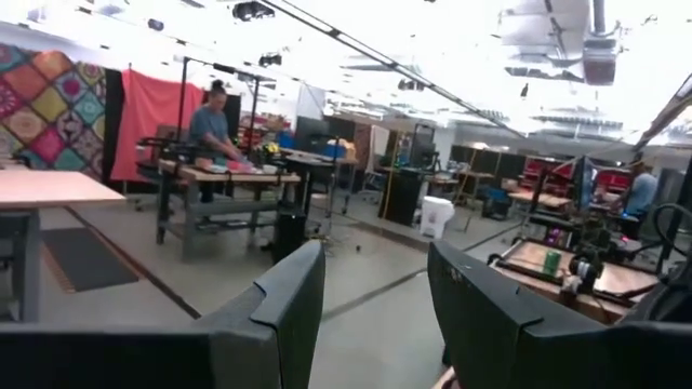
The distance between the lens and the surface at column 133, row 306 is 241.8 centimeters.
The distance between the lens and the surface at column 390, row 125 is 587.1 centimeters.
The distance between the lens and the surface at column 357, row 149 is 594.3 centimeters.
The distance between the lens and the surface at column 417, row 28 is 427.4 centimeters.
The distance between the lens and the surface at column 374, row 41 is 457.9 centimeters.
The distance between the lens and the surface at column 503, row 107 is 531.8 centimeters.
